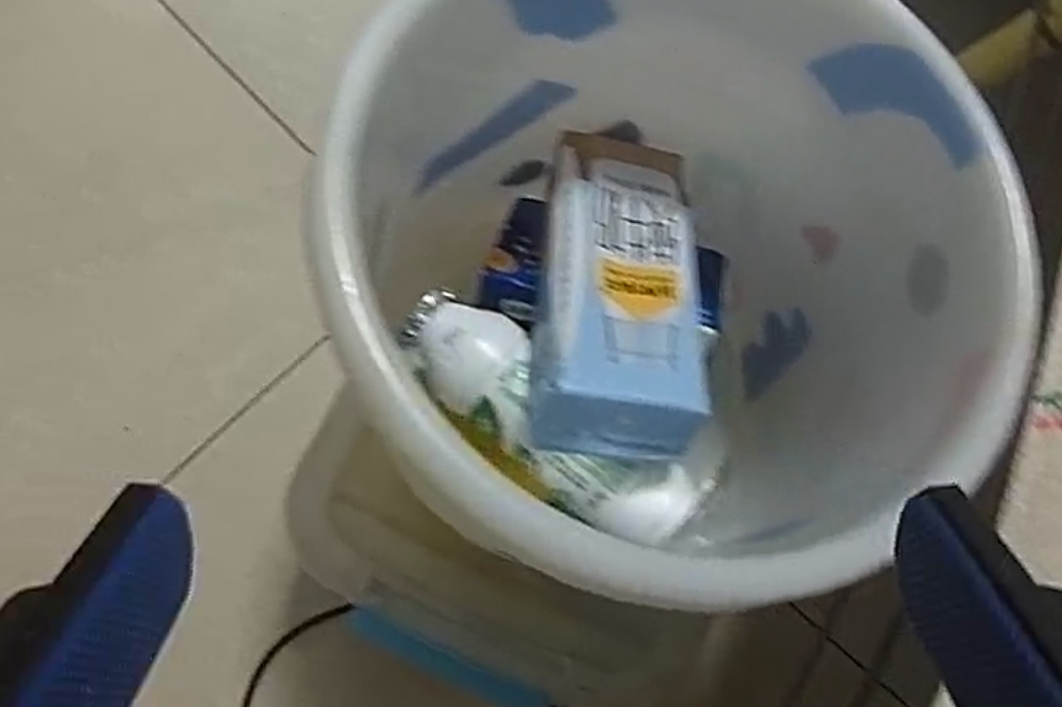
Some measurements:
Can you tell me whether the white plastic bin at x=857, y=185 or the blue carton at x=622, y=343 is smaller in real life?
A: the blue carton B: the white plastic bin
A: the blue carton
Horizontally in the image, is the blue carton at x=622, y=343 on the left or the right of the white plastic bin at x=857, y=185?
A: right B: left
B: left
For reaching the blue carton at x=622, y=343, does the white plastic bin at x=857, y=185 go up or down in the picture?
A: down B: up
A: down
